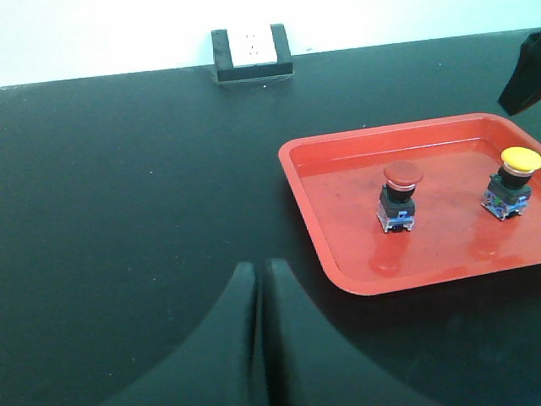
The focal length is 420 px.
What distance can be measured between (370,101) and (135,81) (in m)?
0.438

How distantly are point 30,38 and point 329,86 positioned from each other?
21.52 inches

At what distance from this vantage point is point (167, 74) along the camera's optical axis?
2.694ft

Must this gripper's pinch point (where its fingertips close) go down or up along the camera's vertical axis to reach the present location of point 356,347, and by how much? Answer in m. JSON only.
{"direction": "down", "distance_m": 0.110}

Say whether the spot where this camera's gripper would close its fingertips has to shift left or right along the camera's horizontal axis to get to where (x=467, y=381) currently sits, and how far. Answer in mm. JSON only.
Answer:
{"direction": "right", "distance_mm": 163}

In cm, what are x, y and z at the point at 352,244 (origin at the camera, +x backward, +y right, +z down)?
(-45.0, 9.7, 6.4)

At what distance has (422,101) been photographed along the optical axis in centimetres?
69.5

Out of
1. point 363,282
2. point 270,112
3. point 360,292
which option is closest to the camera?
point 360,292

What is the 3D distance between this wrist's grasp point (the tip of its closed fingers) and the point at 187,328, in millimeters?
288

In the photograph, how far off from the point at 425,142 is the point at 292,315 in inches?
21.73

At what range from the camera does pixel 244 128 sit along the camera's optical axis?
2.149ft

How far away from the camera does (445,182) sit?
525 millimetres

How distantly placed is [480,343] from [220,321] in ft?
1.162

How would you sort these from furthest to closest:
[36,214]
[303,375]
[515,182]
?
[36,214], [515,182], [303,375]

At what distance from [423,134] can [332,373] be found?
1.851 feet

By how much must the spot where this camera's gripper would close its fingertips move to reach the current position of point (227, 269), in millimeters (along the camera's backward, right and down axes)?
(-313, -35, 58)

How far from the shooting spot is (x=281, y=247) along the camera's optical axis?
1.485 feet

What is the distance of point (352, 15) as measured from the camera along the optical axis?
0.846 metres

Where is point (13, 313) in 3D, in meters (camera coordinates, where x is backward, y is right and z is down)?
(-0.400, -0.235, 0.122)

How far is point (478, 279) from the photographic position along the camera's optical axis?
410 mm

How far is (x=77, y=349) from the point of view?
0.369 meters

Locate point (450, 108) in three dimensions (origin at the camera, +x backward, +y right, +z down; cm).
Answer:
(-67.3, 30.1, -12.1)

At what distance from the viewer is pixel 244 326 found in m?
0.083

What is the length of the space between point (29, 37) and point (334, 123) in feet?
1.870

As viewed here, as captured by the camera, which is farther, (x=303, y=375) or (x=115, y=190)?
(x=115, y=190)

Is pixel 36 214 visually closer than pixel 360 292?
No

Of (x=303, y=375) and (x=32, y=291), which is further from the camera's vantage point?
(x=32, y=291)
